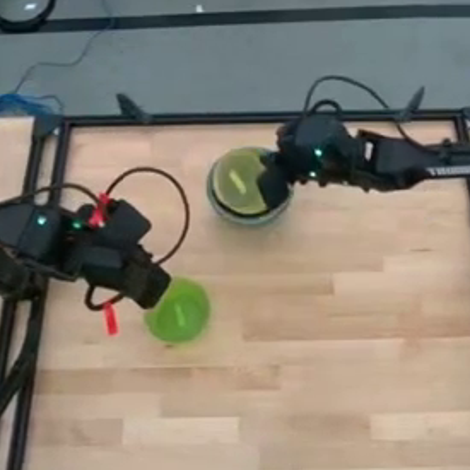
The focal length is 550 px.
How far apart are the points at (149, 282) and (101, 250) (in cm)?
12.4
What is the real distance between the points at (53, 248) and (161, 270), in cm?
17.9
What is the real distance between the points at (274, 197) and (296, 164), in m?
0.068
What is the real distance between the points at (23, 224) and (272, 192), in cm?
37.7
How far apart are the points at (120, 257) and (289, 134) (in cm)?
33.8
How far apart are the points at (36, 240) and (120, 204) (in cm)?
16.2
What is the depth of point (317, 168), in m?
0.868
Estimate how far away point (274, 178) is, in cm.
87.0
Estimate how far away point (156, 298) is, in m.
0.789
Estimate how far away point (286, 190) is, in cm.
89.1
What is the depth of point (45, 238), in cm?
64.4
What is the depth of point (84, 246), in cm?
68.2
